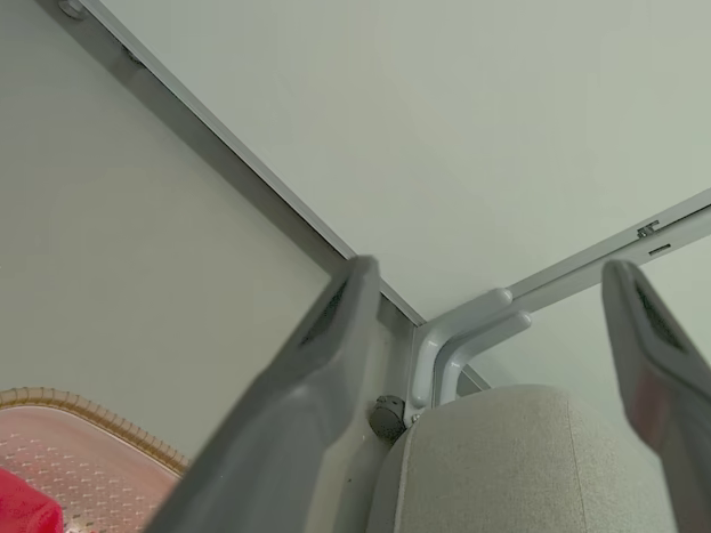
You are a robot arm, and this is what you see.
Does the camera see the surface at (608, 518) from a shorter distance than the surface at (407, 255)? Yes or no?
yes
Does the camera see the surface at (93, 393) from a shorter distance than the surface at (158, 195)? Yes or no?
yes
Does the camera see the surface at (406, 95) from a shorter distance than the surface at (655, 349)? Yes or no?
no
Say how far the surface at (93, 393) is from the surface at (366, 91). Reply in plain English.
Around 45.1 cm, point to point.
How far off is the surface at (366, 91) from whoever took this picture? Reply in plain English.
Depth: 71.9 cm.
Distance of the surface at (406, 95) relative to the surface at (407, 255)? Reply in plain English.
About 26.4 cm, straight-line.
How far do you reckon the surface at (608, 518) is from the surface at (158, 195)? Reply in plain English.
Looks like 65.1 cm.
